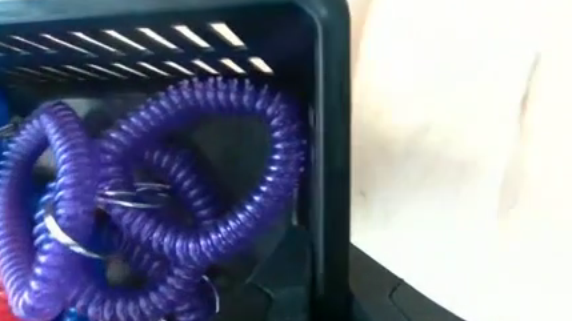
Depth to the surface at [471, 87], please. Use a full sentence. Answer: Along the camera's viewing axis, the surface at [471, 87] is 14.3 cm out.
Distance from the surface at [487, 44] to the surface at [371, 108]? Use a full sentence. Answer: Measured point to point, the surface at [371, 108] and the surface at [487, 44] are 4.1 cm apart.
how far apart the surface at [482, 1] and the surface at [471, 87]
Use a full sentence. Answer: The distance separating the surface at [482, 1] and the surface at [471, 87] is roughly 2.6 cm.
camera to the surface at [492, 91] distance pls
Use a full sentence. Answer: In this image, the depth of the surface at [492, 91] is roughly 14.3 cm.
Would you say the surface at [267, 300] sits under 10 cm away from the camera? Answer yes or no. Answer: yes
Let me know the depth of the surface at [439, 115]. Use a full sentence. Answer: From the look of it, the surface at [439, 115] is 14.6 cm from the camera.
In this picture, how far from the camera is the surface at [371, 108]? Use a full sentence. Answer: The photo places the surface at [371, 108] at a depth of 14.8 cm.
